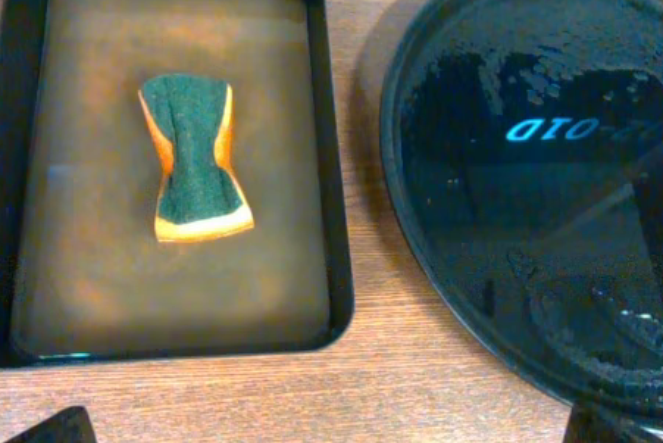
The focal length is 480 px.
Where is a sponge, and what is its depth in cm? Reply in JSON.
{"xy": [203, 209], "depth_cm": 27.0}
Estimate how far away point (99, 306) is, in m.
0.268
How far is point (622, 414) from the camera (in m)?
0.280
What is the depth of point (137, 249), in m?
0.281
